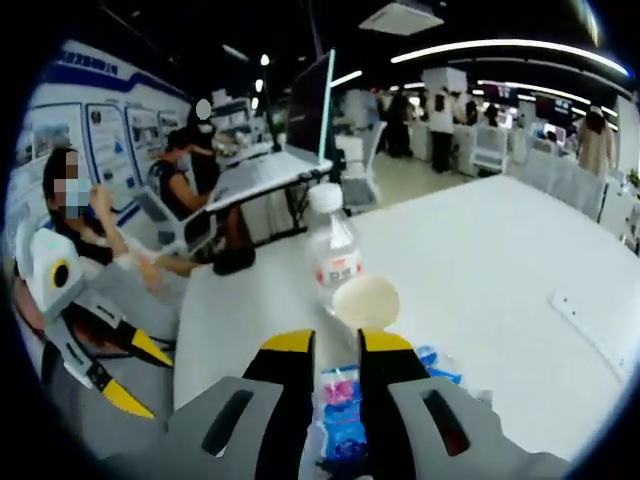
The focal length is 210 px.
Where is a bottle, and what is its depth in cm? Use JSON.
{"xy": [334, 245], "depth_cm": 21.2}
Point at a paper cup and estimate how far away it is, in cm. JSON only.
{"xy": [365, 302], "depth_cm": 20.3}
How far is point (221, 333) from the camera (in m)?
0.267
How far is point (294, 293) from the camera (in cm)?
32.9
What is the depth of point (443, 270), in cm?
31.6
